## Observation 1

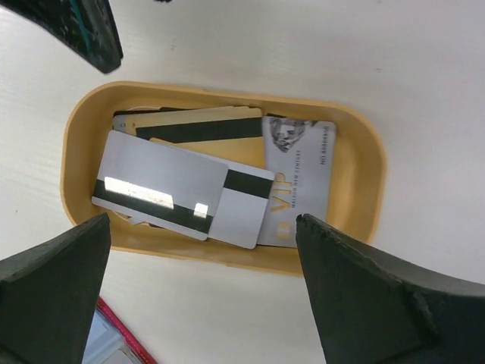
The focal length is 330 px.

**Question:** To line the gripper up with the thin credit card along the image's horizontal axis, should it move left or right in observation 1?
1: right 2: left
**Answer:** 2: left

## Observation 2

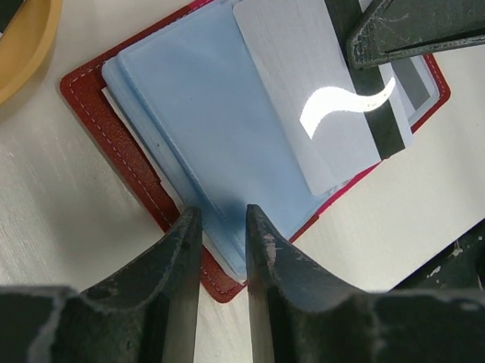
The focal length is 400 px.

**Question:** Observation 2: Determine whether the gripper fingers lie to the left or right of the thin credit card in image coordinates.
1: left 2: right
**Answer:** 1: left

